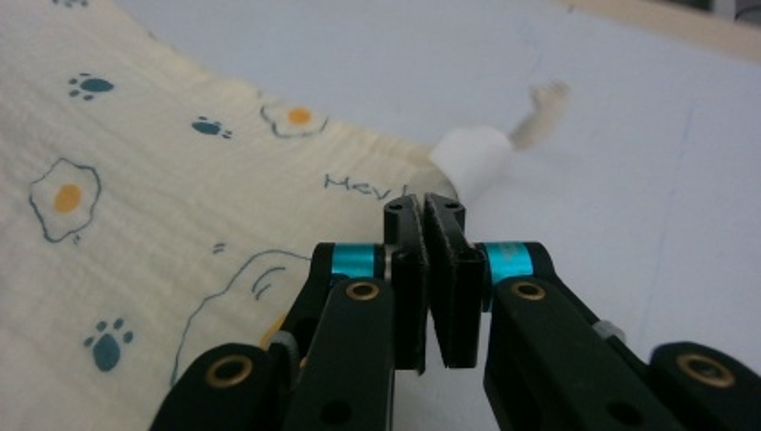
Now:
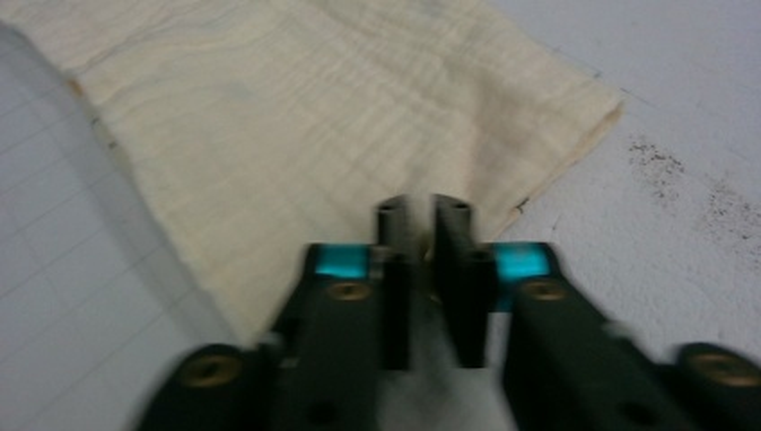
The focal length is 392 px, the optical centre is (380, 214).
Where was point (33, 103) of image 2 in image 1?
out of view
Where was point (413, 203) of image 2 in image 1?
moved
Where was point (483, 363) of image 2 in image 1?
on the gripper
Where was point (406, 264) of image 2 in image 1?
on the gripper
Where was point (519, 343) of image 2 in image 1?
on the gripper
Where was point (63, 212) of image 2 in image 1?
out of view
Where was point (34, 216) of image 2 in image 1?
out of view
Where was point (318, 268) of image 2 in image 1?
on the gripper
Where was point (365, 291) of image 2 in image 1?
on the gripper
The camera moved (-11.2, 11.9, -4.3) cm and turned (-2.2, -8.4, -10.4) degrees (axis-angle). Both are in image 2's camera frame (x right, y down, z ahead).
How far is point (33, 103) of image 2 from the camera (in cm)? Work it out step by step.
In image 1: out of view, so can't triangulate
Depth ≈ 15.6 cm
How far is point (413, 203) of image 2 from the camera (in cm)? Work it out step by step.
In image 1: it moved, so can't triangulate
Depth ≈ 10.6 cm
